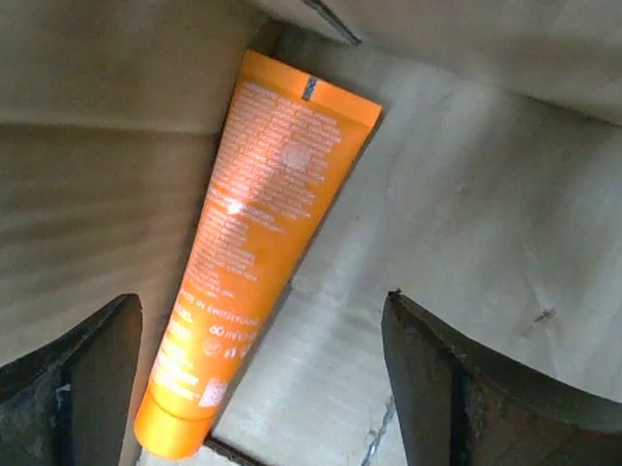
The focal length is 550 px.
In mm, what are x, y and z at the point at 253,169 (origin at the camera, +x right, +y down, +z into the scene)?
(-21, -23, 198)

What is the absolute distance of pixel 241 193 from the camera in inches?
7.85

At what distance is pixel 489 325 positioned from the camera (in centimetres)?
22.9

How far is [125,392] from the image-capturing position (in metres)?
0.13

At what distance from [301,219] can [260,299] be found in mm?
35

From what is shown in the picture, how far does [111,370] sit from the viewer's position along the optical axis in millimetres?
114

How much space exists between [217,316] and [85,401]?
109mm

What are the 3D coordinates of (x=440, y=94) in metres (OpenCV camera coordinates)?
(0.050, -0.054, 0.215)

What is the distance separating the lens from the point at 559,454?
6.2cm

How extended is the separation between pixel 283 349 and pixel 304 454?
0.162 ft

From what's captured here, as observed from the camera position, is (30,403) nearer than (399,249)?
Yes

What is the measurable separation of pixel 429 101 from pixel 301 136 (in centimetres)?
5.6

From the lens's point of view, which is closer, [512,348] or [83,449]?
[83,449]

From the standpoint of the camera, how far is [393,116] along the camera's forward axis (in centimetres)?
22.0

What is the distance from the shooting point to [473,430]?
8.7 centimetres

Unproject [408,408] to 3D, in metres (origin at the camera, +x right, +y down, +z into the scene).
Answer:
(0.022, 0.039, 0.123)

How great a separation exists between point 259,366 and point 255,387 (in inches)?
0.40

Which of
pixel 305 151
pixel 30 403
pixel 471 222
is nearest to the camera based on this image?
pixel 30 403

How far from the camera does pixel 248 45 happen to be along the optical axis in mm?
201

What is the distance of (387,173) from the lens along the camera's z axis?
8.94 inches

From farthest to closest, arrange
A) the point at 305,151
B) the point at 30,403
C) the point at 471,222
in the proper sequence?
the point at 471,222 > the point at 305,151 > the point at 30,403

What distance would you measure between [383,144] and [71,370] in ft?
0.53

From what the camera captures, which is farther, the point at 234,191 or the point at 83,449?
the point at 234,191
